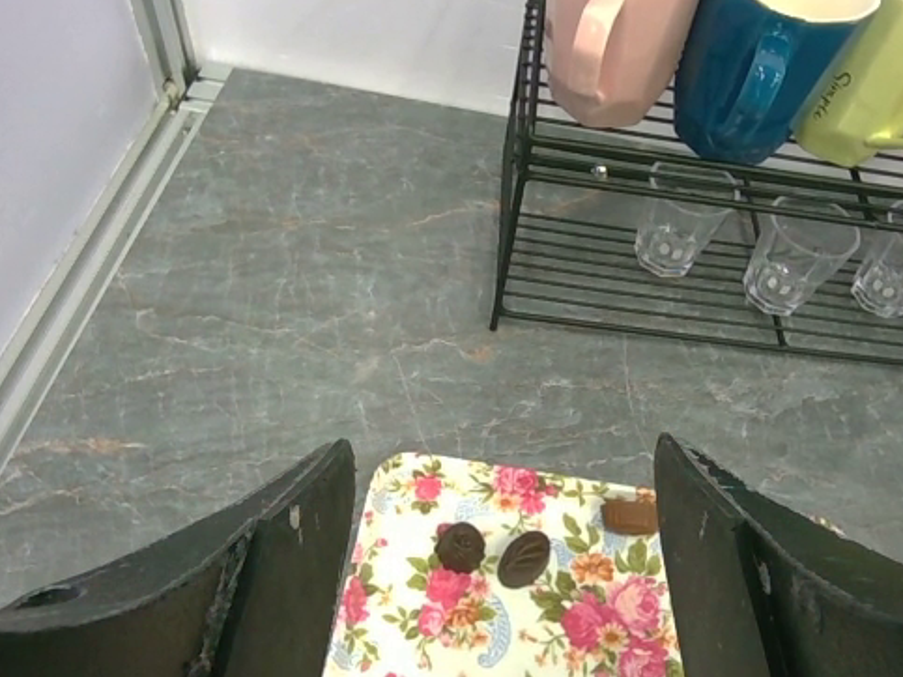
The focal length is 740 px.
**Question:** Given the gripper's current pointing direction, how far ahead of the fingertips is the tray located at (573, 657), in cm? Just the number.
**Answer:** 5.0

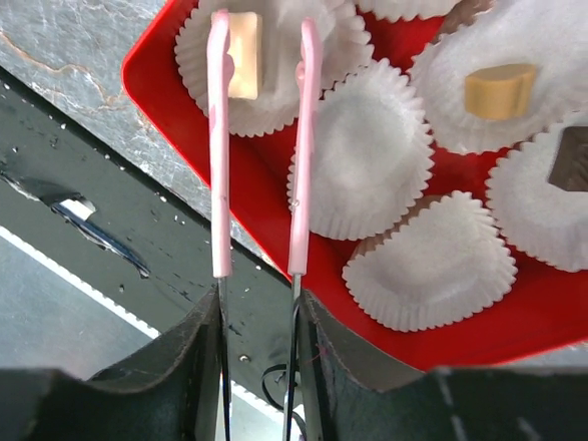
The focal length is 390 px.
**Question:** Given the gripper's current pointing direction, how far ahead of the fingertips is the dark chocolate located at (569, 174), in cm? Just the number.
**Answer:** 5.0

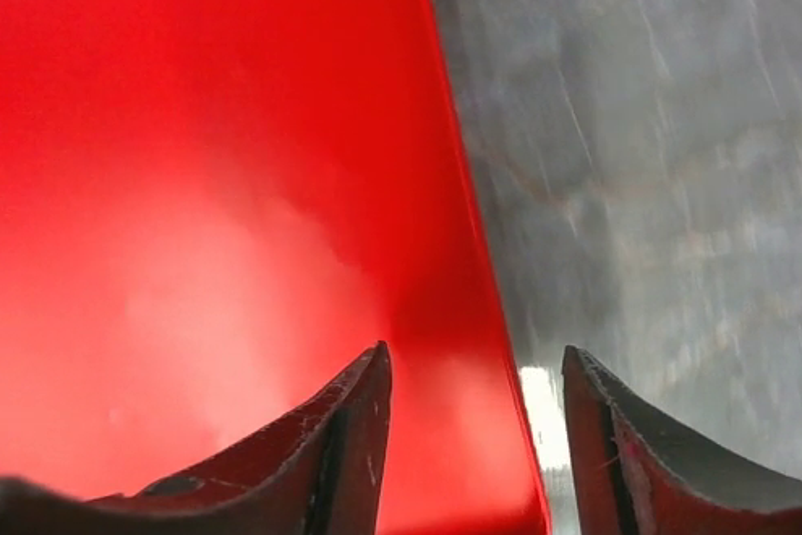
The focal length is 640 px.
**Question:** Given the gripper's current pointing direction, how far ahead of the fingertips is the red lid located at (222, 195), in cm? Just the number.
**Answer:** 3.2

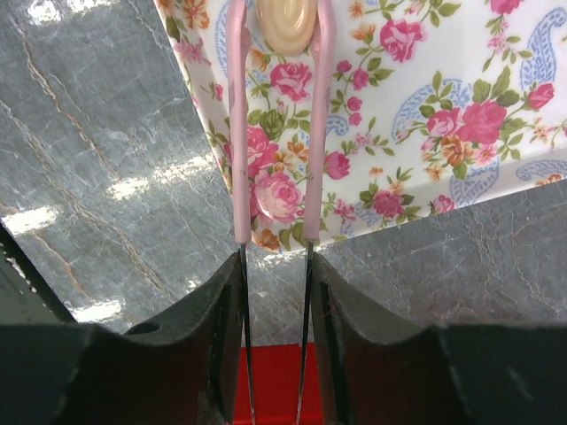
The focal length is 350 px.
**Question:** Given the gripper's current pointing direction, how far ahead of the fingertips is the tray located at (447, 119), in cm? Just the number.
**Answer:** 7.1

